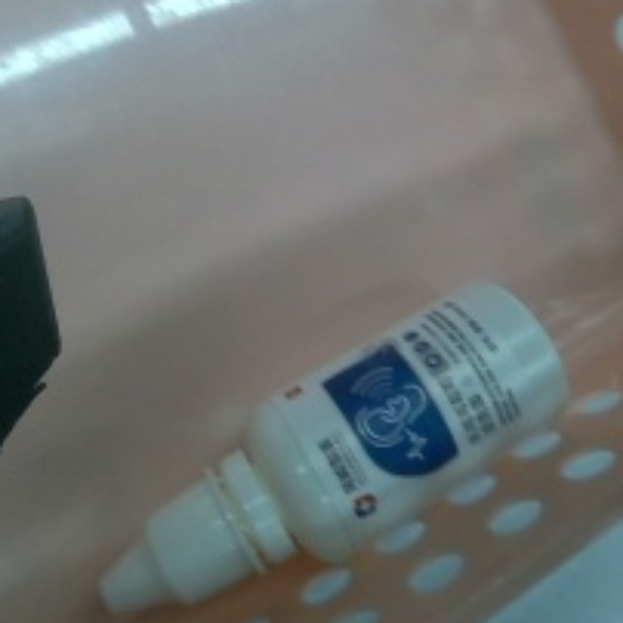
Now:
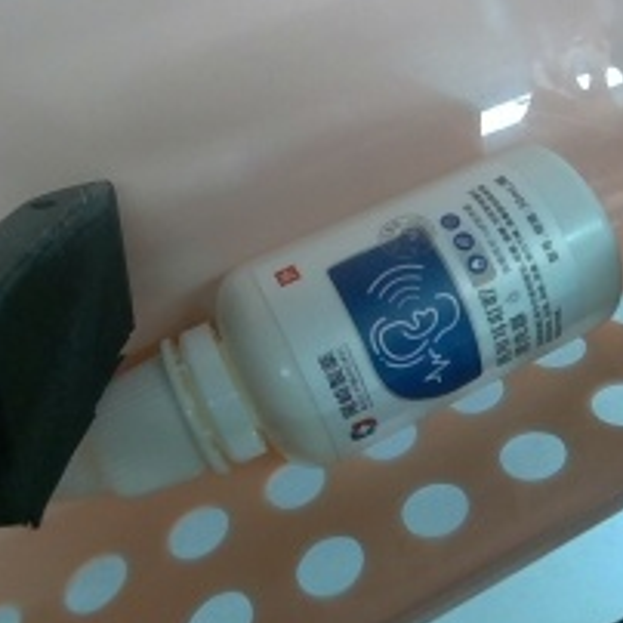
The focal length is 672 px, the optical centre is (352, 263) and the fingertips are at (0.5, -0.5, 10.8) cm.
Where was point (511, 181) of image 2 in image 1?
[456, 303]
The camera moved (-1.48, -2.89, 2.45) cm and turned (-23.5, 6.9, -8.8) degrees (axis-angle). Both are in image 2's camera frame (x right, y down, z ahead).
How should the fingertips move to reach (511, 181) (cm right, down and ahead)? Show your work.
In image 1: (456, 303)
Lens distortion: small
Corrected for the turn = (456, 303) rotated by (23.5, -6.9, 8.8) degrees = (392, 30)
Shift in y = 30 − 181 = -151 px
Pixels from centre = 30 − 263 = -233 px
Depth = (focal length × move down − pixels from centre × move ahead) / shift = (672 × (-2.89) − (-233) × 2.45) / (-151) = (-1942.08 − (-570.85)) / (-151) = -1371.23 / (-151) = 9.1 cm
Right of the camera = (x − centre x) × depth / focal length = (511 − 352) × 9.1 / 672 = 2.2 cm
Down from the camera = (y − centre y) × depth / focal length = (181 − 263) × 9.1 / 672 = -1.1 cm
Offset = (right, down, depth) − fingertips = (2.2, -1.1, 9.1) − (0.5, -0.5, 10.8) = (1.7, -0.6, -1.7) cm
Between the fingers? maybe
